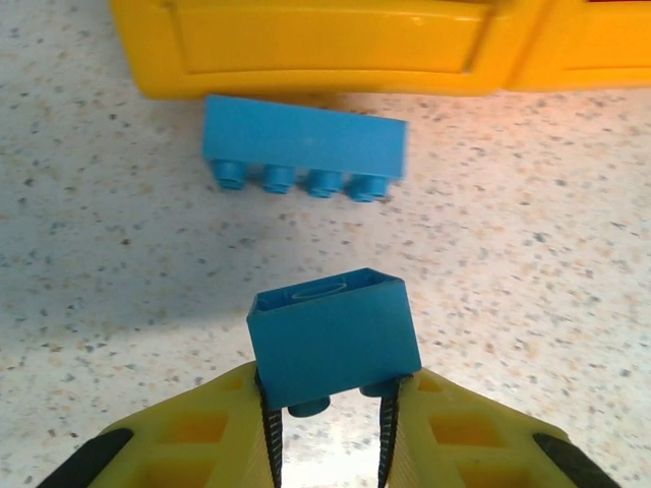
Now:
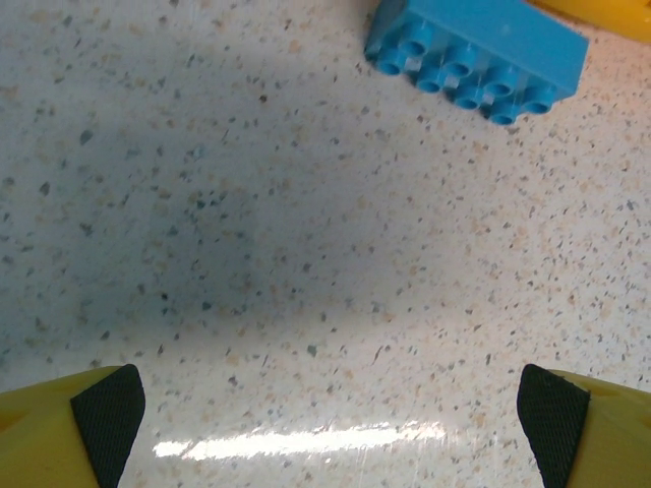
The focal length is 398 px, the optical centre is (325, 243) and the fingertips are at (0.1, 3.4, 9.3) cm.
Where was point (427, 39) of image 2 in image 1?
[236, 172]
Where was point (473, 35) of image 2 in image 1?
[276, 159]
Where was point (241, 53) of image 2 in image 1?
[97, 208]
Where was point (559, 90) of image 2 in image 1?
[386, 178]
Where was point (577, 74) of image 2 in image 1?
[401, 158]
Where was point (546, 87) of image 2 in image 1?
[374, 178]
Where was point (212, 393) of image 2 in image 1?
out of view
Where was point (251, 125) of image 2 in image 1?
[120, 269]
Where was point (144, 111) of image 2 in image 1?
[23, 282]
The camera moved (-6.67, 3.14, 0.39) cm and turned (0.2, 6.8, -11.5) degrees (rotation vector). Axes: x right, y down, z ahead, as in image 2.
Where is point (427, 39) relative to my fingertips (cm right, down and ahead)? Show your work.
Same point in image 1: (236, 172)
Lens distortion: small
Corrected for the turn = (236, 172) rotated by (-0.2, -6.8, 11.5) degrees = (202, 150)
Shift in x = 202 - 427 = -225 px
Pixels from centre = 202 - 325 = -123 px
Depth = (focal length × move right - pixels from centre × move ahead) / shift = (398 × (-6.67) - (-123) × 0.39) / (-225) = (-2654.66 - (-47.97)) / (-225) = -2606.69 / (-225) = 11.6 cm
Right of the camera = (x - centre x) × depth / focal length = (427 - 325) × 11.6 / 398 = 3.0 cm
Down from the camera = (y - centre y) × depth / focal length = (39 - 243) × 11.6 / 398 = -5.9 cm
Offset = (right, down, depth) - fingertips = (3.0, -5.9, 11.6) - (0.1, 3.4, 9.3) = (2.9, -9.3, 2.3) cm
Between the fingers? no
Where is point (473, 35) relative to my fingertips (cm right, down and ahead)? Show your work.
Same point in image 1: (276, 159)
Lens distortion: small
Corrected for the turn = (276, 159) rotated by (-0.2, -6.8, 11.5) degrees = (246, 146)
Shift in x = 246 - 473 = -227 px
Pixels from centre = 246 - 325 = -79 px
Depth = (focal length × move right - pixels from centre × move ahead) / shift = (398 × (-6.67) - (-79) × 0.39) / (-227) = (-2654.66 - (-30.81)) / (-227) = -2623.85 / (-227) = 11.6 cm
Right of the camera = (x - centre x) × depth / focal length = (473 - 325) × 11.6 / 398 = 4.3 cm
Down from the camera = (y - centre y) × depth / focal length = (35 - 243) × 11.6 / 398 = -6.1 cm
Offset = (right, down, depth) - fingertips = (4.3, -6.1, 11.6) - (0.1, 3.4, 9.3) = (4.2, -9.5, 2.3) cm
Between the fingers? no
